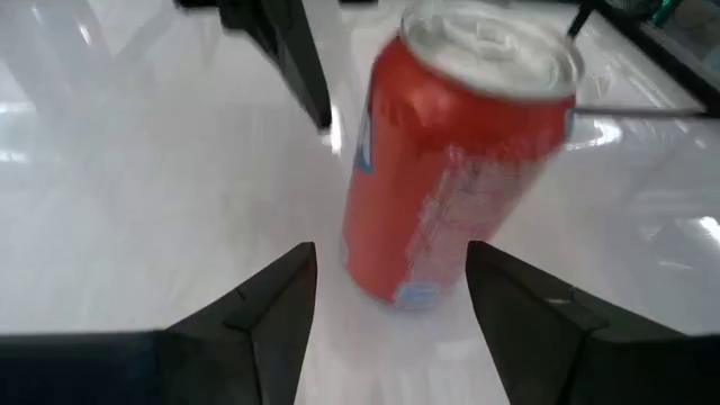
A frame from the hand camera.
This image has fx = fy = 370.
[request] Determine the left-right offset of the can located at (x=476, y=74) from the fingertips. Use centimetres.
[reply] Right by 2.0 centimetres.
